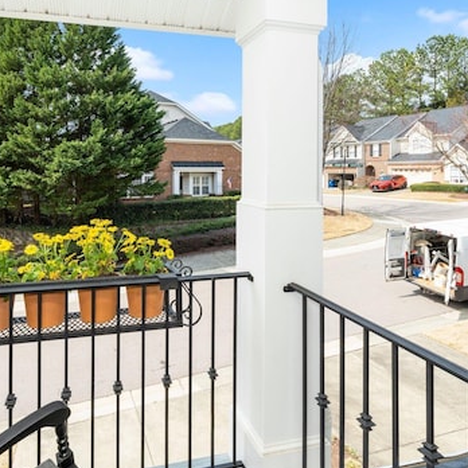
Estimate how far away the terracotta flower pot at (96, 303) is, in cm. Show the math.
Edges: (79, 304), (118, 304)
Actual size ≈ 14.7 cm
Apparent size = 118 - 79 = 39 px
Focal length ≈ 370 px
Distance = focal length · actual size / apparent size = 370 · 14.7 / 39 = 139.5 cm
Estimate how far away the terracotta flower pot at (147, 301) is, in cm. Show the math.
Edges: (127, 301), (164, 301)
Actual size ≈ 14.0 cm
Apparent size = 164 - 127 = 37 px
Distance = focal length · actual size / apparent size = 370 · 14.0 / 37 = 140.0 cm
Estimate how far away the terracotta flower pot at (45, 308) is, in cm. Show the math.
Edges: (25, 310), (65, 310)
Actual size ≈ 14.2 cm
Apparent size = 65 - 25 = 40 px
Distance = focal length · actual size / apparent size = 370 · 14.2 / 40 = 131.3 cm
